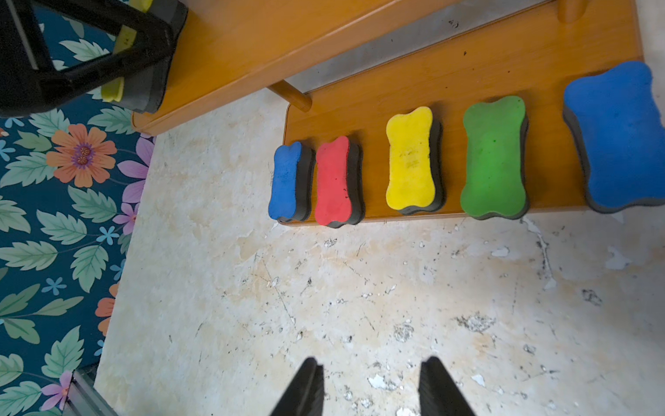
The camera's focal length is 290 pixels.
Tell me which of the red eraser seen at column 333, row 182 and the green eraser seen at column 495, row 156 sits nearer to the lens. The green eraser
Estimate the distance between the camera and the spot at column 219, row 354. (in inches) 13.4 inches
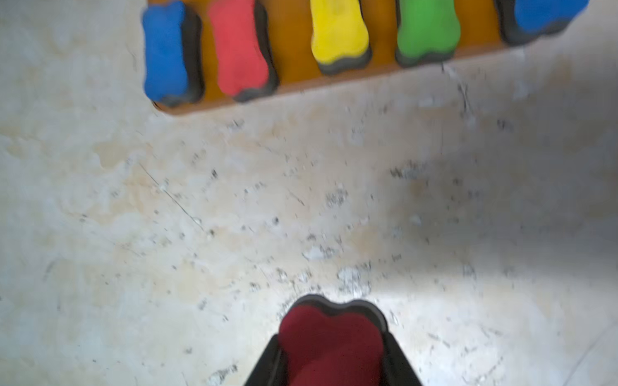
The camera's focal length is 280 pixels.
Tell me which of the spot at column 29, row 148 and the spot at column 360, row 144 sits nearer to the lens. The spot at column 360, row 144
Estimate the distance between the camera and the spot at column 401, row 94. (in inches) 7.5 inches
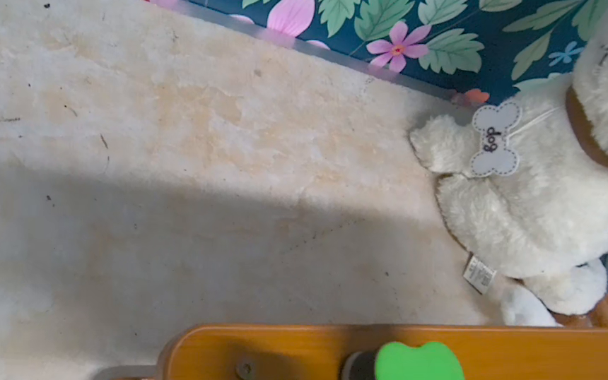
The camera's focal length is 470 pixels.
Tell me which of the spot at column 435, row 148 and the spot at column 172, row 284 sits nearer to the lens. The spot at column 172, row 284
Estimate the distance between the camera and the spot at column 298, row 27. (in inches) 20.4 inches
